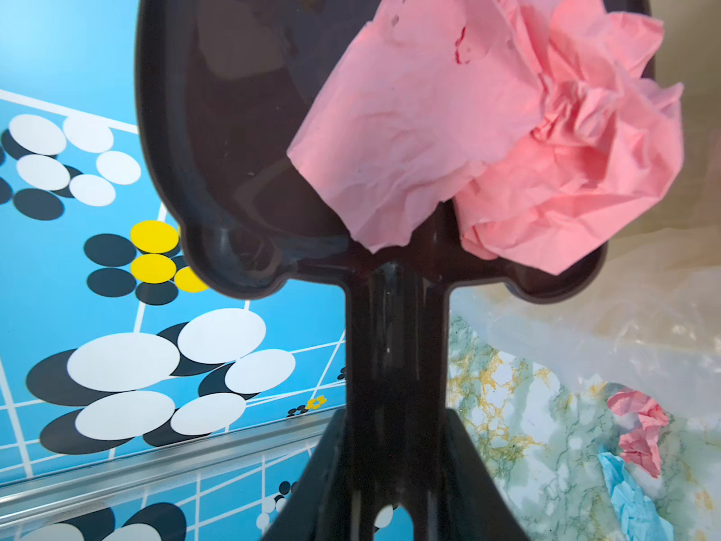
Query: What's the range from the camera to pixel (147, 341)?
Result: 35.4 centimetres
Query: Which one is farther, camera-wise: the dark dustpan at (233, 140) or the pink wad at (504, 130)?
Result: the dark dustpan
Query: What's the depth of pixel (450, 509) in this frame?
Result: 6.3 centimetres
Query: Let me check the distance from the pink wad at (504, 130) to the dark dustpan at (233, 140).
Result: 7.8 centimetres
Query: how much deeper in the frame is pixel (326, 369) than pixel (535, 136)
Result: 44.7 centimetres
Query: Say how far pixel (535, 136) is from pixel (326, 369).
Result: 49.1 centimetres
